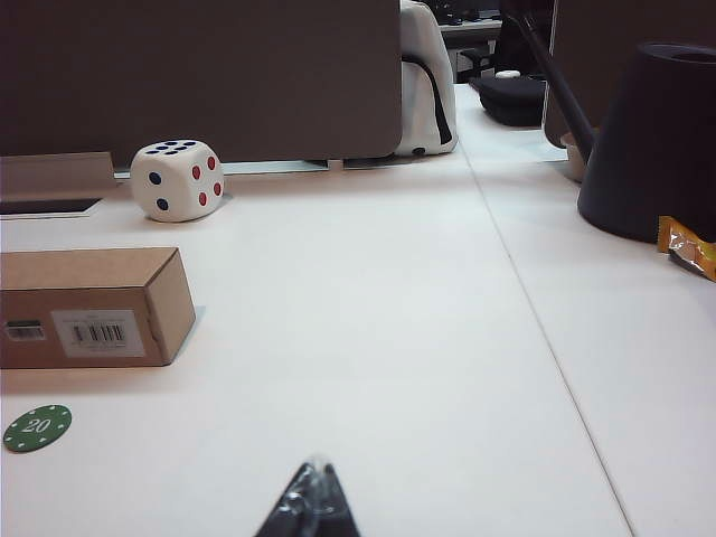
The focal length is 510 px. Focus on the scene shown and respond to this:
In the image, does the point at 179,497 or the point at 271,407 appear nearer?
the point at 179,497

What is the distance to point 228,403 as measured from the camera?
0.337 meters

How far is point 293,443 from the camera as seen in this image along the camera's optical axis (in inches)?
11.97

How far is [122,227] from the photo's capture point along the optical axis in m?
0.616

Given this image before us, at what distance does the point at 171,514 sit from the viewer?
26.6 cm

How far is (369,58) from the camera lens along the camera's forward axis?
0.678 metres

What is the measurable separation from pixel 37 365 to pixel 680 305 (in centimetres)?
49.8

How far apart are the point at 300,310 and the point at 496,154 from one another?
1.635 ft

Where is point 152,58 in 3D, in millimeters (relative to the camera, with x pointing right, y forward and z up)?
(-286, 691, 281)

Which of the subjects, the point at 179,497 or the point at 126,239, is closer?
the point at 179,497

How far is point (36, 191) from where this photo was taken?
2.451ft

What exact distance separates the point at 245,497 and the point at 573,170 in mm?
588

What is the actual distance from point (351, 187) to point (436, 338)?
14.23 inches

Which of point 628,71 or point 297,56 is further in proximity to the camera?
point 297,56

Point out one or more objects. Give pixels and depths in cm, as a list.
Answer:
- long brown cardboard box (91, 305): 35.3 cm

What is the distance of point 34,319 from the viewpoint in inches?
14.17

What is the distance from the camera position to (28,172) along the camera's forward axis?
736 millimetres

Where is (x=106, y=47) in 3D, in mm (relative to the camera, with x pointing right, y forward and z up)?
(-346, 686, 294)
